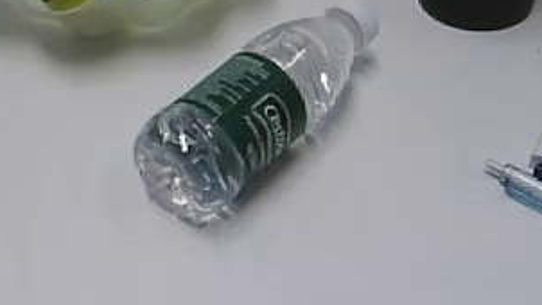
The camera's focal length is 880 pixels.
Edge to edge, the bottle spans 2 in.
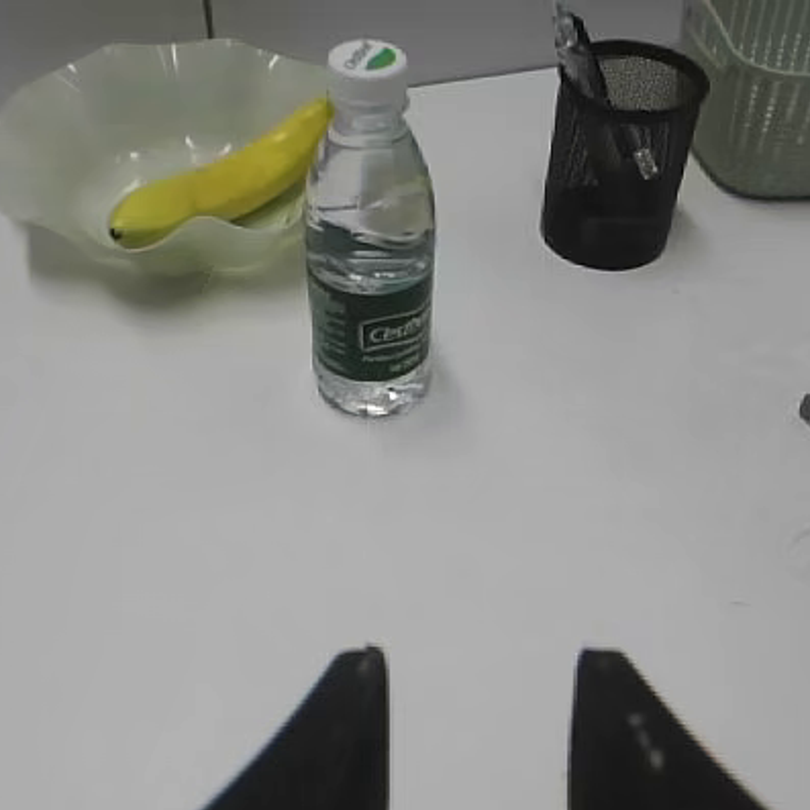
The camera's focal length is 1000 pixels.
Edge to edge, the pen holder spans 3 in.
